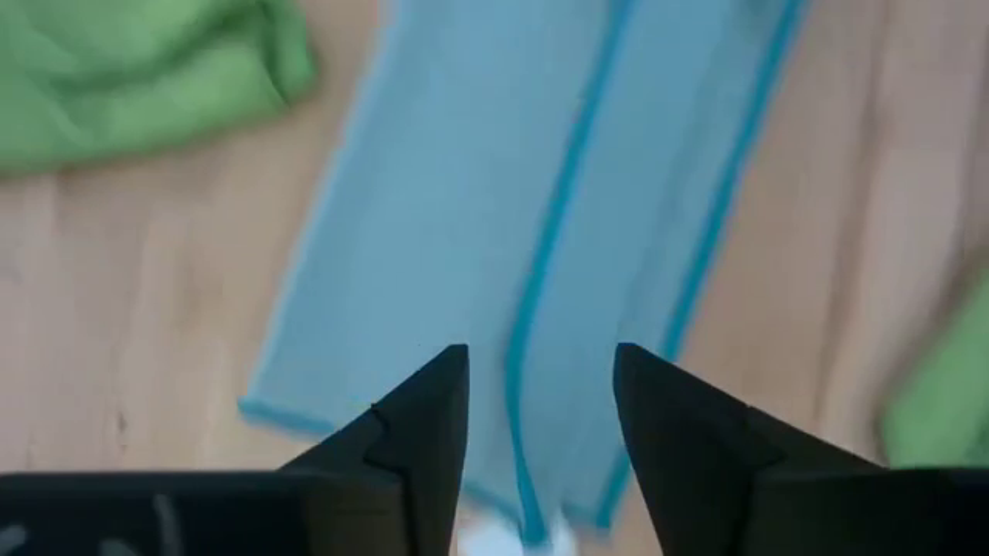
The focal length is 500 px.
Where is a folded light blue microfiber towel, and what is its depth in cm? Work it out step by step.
Position in the image: (510, 232)
Edges: (336, 161), (696, 300)
Apparent size = √((696 − 336)² + (300 − 161)²) = 386 px
True size ≈ 18.2 cm
Depth = focal length × true size / apparent size = 500 × 18.2 / 386 = 23.6 cm
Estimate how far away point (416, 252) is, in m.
0.237
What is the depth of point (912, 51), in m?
0.228
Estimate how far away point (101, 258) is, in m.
0.243
